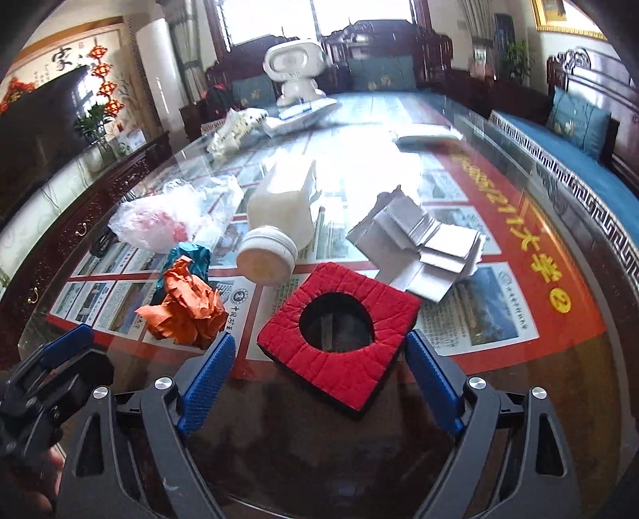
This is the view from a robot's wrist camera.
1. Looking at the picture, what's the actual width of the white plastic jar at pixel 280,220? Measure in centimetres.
around 5.6 centimetres
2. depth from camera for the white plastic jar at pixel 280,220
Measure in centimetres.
around 16.8 centimetres
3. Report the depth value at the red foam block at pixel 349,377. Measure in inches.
around 4.0 inches
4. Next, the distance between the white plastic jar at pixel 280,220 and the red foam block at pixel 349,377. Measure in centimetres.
around 11.3 centimetres
